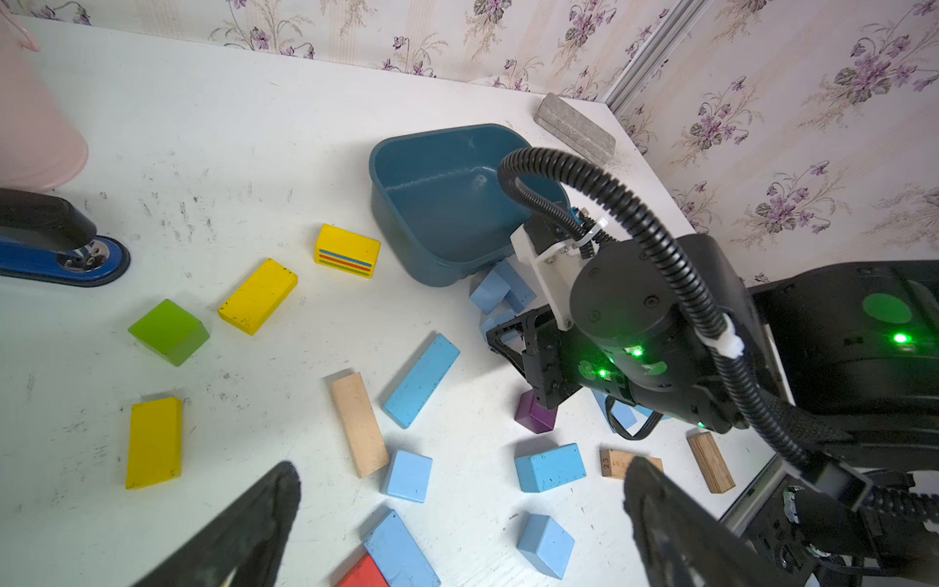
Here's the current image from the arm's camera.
Q1. how far should the hand go to the side and up or down to be in front of the loose blue block
A1. 1.7 inches left and 5.9 inches down

Q2. What's the remaining forward stroke to the loose blue block?
A2. 4.1 inches

Q3. Check whether the pale wood bar lies right of the TCP.
A3. no

Q4. How far away along the pointing direction is the pale wood bar from the gripper fingertips?
A4. 5.2 inches

